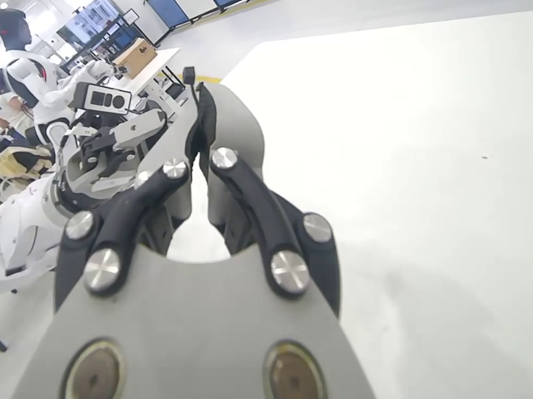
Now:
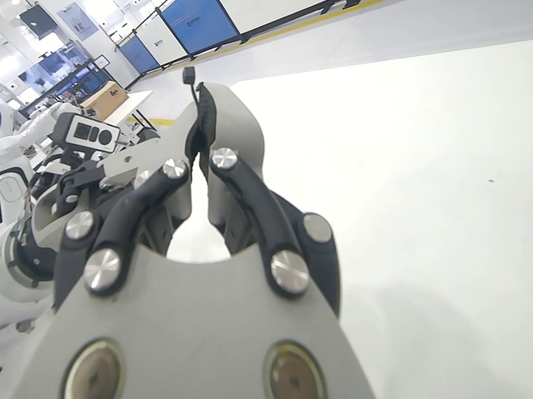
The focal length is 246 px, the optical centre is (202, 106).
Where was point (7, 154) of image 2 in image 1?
[55, 107]
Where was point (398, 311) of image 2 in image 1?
[363, 258]
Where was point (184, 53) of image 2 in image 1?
[214, 4]
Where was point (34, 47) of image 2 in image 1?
[67, 2]
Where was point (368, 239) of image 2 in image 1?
[352, 202]
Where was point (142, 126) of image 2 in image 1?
[171, 82]
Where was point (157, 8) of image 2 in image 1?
out of view
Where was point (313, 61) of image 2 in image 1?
[354, 13]
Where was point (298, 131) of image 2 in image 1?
[311, 99]
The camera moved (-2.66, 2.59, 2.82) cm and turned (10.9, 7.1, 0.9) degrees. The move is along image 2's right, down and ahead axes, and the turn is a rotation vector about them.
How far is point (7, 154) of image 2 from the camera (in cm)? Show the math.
Same point in image 1: (55, 107)
Lens distortion: too large to triangulate
Depth by eye ≈ 131.9 cm
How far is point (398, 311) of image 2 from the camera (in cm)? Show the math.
Same point in image 1: (363, 258)
Lens distortion: small
Without the rotation = (363, 258) rotated by (-10.9, -7.1, -0.9) degrees = (345, 314)
Disparity in x = 345 - 398 = -53 px
Pixels from centre = 345 - 202 = 143 px
Depth = (focal length · move right - pixels from centre · move ahead) / disparity = (246 · (-2.66) - 143 · 2.82) / (-53) = (-654.36 - 403.26) / (-53) = -1057.62 / (-53) = 20.0 cm
